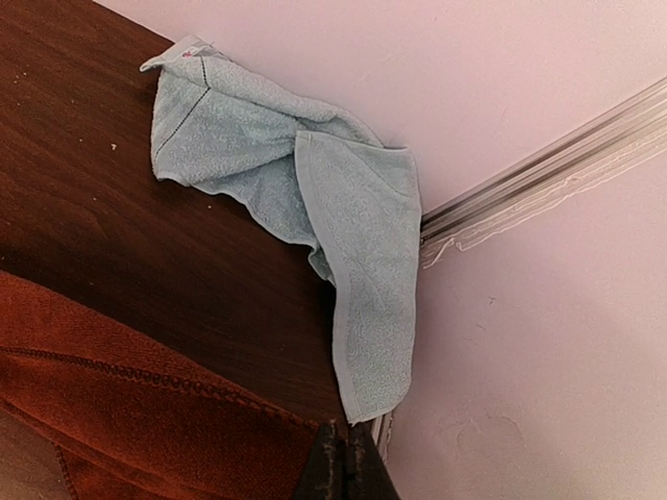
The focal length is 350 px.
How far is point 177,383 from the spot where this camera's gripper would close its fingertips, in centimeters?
6.4

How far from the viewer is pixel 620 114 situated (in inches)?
10.51

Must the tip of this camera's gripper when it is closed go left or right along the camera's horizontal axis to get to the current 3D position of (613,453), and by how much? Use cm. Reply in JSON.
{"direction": "right", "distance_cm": 20.2}

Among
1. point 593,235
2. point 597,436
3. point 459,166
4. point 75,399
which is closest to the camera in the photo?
point 75,399

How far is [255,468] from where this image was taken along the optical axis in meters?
0.107

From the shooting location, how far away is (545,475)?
0.210 m

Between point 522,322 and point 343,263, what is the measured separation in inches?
7.37

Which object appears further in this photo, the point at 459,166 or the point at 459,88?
the point at 459,166

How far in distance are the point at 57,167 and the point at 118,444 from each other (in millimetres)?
233

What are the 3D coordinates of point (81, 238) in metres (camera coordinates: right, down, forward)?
(-0.197, -0.007, 0.222)

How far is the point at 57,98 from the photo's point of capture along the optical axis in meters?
0.234

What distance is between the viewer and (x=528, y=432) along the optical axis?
245 mm

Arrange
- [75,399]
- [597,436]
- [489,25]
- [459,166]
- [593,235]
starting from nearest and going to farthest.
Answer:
1. [75,399]
2. [597,436]
3. [489,25]
4. [593,235]
5. [459,166]

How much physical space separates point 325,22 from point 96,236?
281mm

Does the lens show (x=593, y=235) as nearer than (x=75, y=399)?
No

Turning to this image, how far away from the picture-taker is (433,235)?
0.478 metres

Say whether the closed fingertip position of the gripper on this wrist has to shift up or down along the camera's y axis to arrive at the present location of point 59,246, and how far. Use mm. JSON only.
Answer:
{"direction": "up", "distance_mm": 56}

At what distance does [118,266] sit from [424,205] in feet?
1.248

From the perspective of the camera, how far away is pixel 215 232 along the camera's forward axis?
0.294 m

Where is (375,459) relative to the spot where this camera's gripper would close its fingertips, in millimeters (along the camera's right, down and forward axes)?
(7, -7, -23)

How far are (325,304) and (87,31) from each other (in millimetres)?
397

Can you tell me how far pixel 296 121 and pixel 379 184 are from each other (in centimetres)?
11.7

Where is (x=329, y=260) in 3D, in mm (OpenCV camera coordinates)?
(-8, 12, 320)

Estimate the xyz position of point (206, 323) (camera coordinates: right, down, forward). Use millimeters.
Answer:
(-104, 60, 262)

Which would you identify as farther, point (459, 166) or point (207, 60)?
point (459, 166)

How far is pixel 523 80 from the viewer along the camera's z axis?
0.291 m

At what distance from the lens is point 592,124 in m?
0.294
